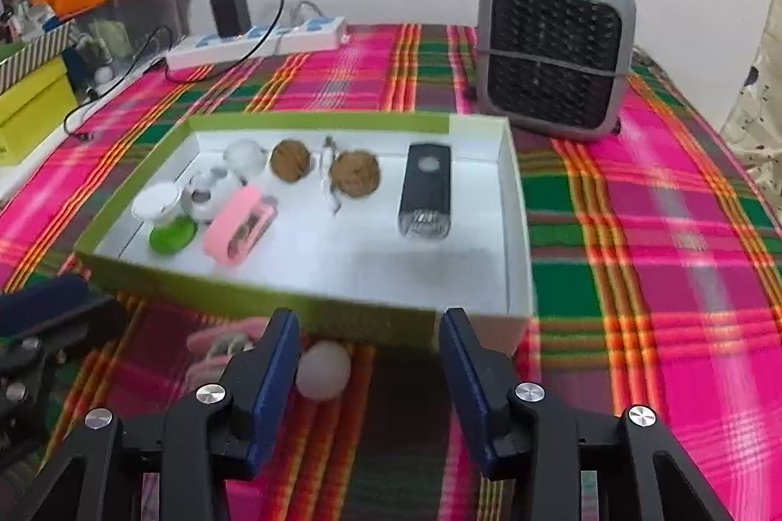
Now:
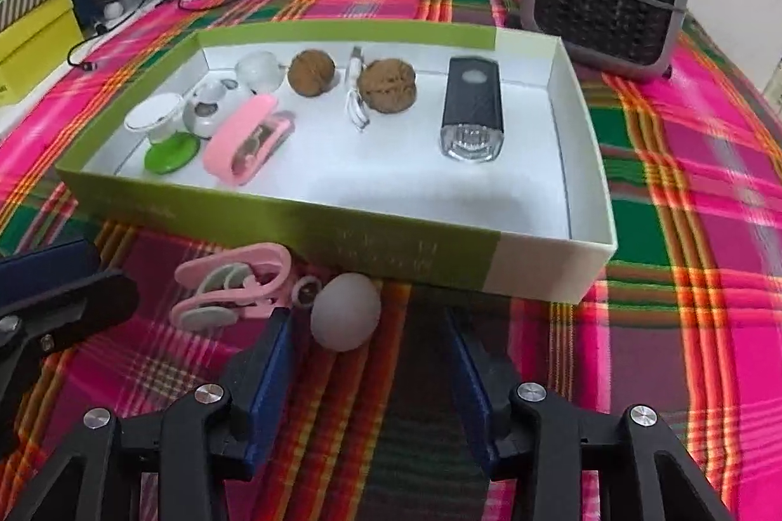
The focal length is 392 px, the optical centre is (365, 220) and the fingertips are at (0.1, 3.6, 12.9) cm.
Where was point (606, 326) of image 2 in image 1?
[538, 373]
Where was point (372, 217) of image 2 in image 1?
[339, 302]
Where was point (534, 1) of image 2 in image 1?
[487, 79]
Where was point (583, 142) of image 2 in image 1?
[517, 222]
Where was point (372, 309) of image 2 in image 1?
[345, 368]
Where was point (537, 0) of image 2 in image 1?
[490, 78]
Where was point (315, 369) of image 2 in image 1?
[300, 415]
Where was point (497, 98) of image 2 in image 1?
[448, 184]
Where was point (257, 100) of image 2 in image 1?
[246, 192]
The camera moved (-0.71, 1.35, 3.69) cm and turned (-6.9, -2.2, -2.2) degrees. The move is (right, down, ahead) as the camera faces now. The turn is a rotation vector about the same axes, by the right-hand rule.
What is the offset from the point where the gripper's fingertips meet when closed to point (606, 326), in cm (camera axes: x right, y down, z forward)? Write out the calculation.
Same point in image 1: (538, 373)
Lens distortion: too large to triangulate
Depth ≈ 11.8 cm
Right of the camera ≈ 8.7 cm
Down from the camera ≈ 3.8 cm
From the fingertips = (right, down, depth) − fingertips = (8.7, 3.8, 11.8) − (0.1, 3.6, 12.9) = (8.6, 0.2, -1.1) cm
Between the fingers? no
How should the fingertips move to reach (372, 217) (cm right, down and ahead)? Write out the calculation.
Same point in image 1: (339, 302)
Lens distortion: small
Corrected for the turn = (339, 302) rotated by (6.9, 2.2, 2.2) degrees = (352, 253)
Shift in y = 253 − 217 = 36 px
Pixels from centre = 253 − 220 = 33 px
Depth = (focal length × move down − pixels from centre × move ahead) / shift = (392 × 1.35 − 33 × 3.69) / 36 = (529.2 − 121.77) / 36 = 407.43 / 36 = 11.3 cm
Right of the camera = (x − centre x) × depth / focal length = (372 − 365) × 11.3 / 392 = 0.2 cm
Down from the camera = (y − centre y) × depth / focal length = (217 − 220) × 11.3 / 392 = -0.1 cm
From the fingertips = (right, down, depth) − fingertips = (0.2, -0.1, 11.3) − (0.1, 3.6, 12.9) = (0.1, -3.7, -1.6) cm
Between the fingers? no
